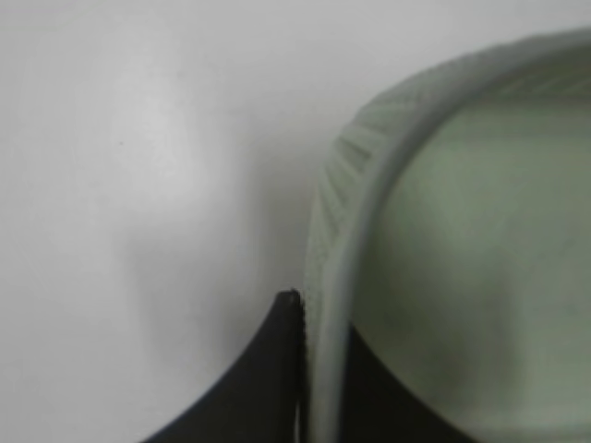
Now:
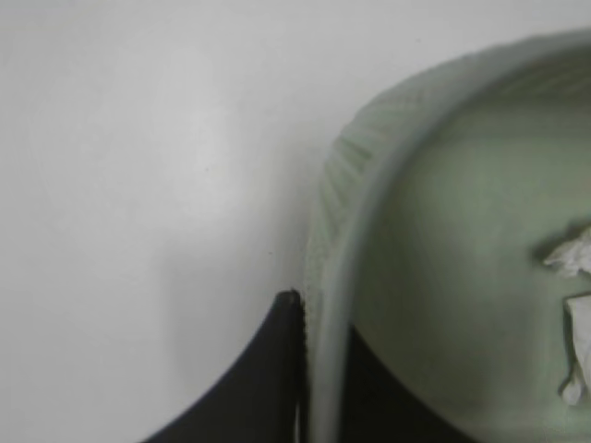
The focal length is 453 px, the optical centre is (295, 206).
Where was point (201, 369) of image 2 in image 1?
[149, 357]
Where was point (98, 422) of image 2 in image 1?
[47, 424]
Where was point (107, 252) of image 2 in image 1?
[30, 250]
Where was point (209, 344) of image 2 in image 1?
[153, 331]
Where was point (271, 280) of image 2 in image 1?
[210, 258]
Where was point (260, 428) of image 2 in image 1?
on the gripper
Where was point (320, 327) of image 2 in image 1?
on the gripper
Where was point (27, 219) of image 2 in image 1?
out of view
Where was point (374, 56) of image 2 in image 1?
[288, 17]
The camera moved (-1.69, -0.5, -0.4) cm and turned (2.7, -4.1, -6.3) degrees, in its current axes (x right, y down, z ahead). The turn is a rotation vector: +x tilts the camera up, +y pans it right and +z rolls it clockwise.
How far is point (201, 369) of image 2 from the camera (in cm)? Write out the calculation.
In image 1: (149, 357)
Lens distortion: small
With the camera's turn undone = (149, 357) rotated by (-2.7, 4.1, 6.3) degrees = (165, 362)
Disparity in x = 165 − 201 = -36 px
Pixels from centre = 165 − 295 = -130 px
Depth = (focal length × move right − pixels from centre × move ahead) ÷ disparity = (453 × (-1.69) − (-130) × (-0.4)) ÷ (-36) = (-765.57 − 52) ÷ (-36) = -817.57 ÷ (-36) = 22.7 cm
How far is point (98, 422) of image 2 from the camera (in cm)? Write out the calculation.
In image 1: (47, 424)
Lens distortion: small
With the camera's turn undone = (47, 424) rotated by (-2.7, 4.1, 6.3) degrees = (60, 415)
Disparity in x = 60 − 98 = -38 px
Pixels from centre = 60 − 295 = -235 px
Depth = (focal length × move right − pixels from centre × move ahead) ÷ disparity = (453 × (-1.69) − (-235) × (-0.4)) ÷ (-38) = (-765.57 − 94) ÷ (-38) = -859.57 ÷ (-38) = 22.6 cm
